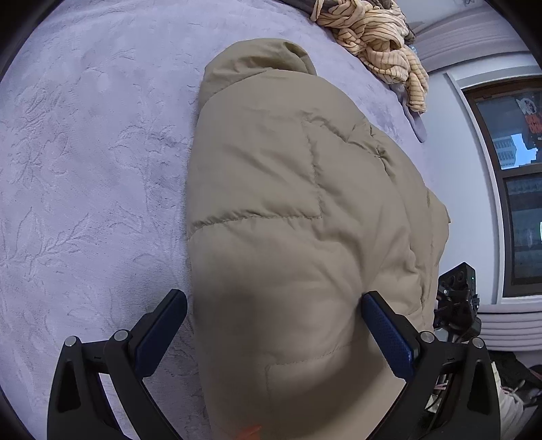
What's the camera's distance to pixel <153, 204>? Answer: approx. 13.8 cm
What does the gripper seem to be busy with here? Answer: It seems to be handling or folding a puffy tan garment laid out on a pale surface.
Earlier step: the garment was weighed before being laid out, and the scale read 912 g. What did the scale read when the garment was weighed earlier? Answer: The scale read 912 g.
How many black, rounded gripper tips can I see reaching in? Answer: There are two black gripper tips.
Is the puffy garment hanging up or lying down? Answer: It is lying down on the pale surface.
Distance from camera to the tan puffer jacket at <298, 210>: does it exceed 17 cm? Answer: nope
